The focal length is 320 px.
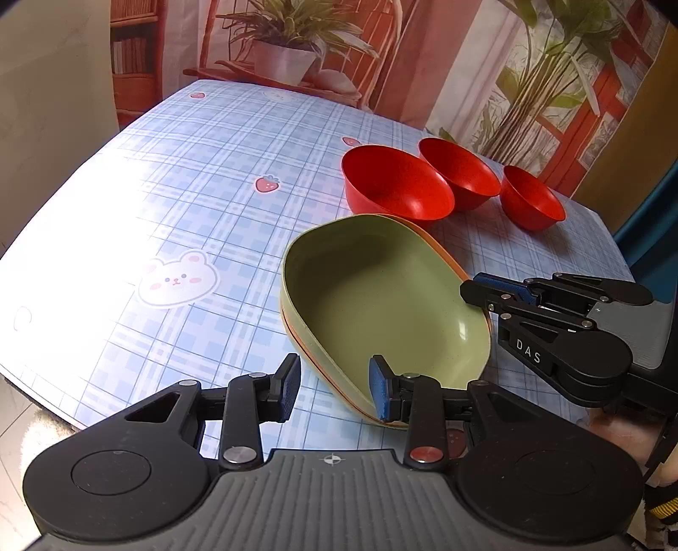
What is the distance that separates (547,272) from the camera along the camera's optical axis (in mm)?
329

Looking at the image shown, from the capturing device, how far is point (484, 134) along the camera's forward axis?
0.53m

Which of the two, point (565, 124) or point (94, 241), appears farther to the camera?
point (565, 124)

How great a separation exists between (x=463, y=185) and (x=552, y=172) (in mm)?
352

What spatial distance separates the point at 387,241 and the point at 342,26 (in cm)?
47.3

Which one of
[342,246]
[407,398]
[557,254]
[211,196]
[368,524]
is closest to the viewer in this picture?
[368,524]

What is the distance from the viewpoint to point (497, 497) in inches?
1.67

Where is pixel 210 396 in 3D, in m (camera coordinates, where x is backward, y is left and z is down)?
(-0.090, 0.038, 0.034)

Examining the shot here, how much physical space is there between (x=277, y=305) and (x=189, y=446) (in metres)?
0.16

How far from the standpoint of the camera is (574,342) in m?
0.11

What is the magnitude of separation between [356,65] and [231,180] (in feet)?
1.28

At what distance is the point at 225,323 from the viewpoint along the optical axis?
0.20 metres

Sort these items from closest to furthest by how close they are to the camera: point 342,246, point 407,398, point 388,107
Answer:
point 407,398 < point 342,246 < point 388,107

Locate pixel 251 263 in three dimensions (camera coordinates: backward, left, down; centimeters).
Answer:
(-23.7, 6.3, -1.7)

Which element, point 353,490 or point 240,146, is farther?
point 240,146

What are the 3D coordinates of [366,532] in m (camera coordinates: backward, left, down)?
(-0.039, -0.005, 0.039)

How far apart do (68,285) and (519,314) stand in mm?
313

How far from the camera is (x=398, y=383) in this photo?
0.340ft

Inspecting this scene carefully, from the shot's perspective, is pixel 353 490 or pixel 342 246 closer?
pixel 353 490

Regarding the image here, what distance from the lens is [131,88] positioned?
1.848 feet

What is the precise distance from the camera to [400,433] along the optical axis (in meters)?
0.18

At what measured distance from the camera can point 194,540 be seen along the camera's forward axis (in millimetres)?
34

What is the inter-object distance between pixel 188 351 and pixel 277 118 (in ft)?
1.08
